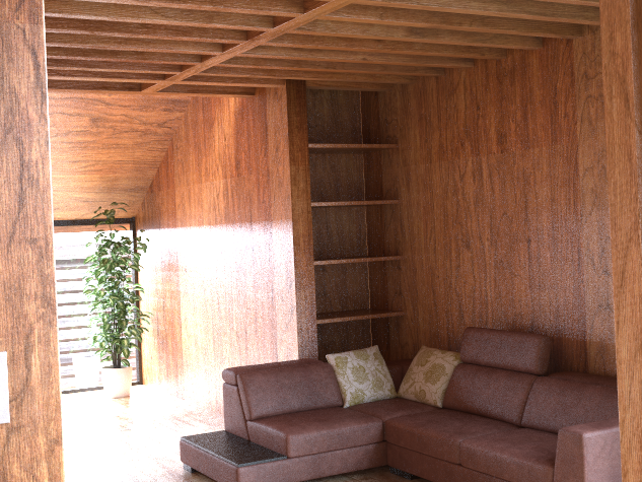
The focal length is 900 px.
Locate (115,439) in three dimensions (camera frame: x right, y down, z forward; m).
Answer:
(-1.40, 1.35, 6.05)

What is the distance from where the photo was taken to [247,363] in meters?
6.36

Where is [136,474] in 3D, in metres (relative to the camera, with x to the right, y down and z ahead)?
(-1.07, 1.35, 5.15)

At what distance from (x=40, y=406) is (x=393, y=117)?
4822 millimetres

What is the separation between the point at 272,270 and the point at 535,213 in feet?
5.87

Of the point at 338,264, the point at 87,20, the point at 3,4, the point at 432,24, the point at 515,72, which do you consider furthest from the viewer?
the point at 338,264

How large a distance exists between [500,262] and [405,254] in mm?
924

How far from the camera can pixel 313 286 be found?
5.79 metres

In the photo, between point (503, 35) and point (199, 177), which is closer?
point (503, 35)

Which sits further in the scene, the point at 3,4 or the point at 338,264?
the point at 338,264

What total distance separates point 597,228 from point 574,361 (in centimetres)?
73

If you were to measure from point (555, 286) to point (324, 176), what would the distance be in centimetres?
197

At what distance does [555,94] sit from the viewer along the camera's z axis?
4908 millimetres

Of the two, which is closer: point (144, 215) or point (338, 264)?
point (338, 264)

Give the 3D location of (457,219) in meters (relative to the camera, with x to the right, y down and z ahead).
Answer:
(0.84, -0.13, 5.64)

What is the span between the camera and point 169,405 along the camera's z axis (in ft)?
23.7

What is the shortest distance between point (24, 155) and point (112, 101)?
534cm

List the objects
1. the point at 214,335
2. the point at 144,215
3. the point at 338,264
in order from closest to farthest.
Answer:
the point at 338,264 < the point at 214,335 < the point at 144,215

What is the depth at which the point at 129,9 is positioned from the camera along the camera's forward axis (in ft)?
12.3

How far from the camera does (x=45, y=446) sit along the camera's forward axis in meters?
1.60

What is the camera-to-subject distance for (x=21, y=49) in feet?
5.19

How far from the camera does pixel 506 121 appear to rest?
5233 millimetres

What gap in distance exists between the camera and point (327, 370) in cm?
543
